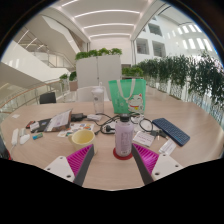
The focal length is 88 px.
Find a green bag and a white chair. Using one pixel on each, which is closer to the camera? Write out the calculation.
Green bag: pixel (127, 96), depth ~ 59.6 cm
White chair: pixel (89, 95), depth ~ 107.3 cm
Depths: 59.6 < 107.3
Closer to the camera: green bag
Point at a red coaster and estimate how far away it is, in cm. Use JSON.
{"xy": [122, 158], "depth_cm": 30.5}
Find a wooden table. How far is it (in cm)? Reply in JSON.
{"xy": [110, 172], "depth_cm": 24.9}
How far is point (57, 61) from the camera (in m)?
3.97
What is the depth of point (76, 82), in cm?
291.6
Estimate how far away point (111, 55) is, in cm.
248.4
